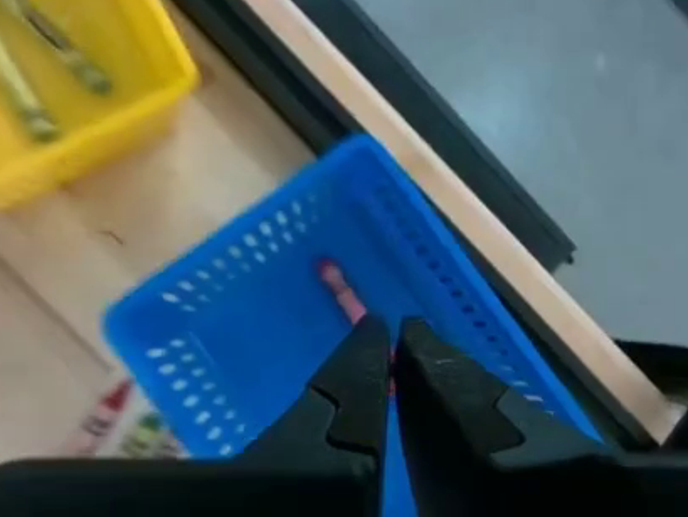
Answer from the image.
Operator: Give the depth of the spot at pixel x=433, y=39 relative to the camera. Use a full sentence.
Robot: The camera depth at the spot at pixel x=433, y=39 is 1.141 meters.
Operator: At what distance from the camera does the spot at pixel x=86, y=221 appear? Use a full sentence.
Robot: The camera sees the spot at pixel x=86, y=221 at a depth of 0.236 meters.
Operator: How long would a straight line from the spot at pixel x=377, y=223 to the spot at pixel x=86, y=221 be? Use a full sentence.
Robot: The straight-line distance between the spot at pixel x=377, y=223 and the spot at pixel x=86, y=221 is 0.125 meters.
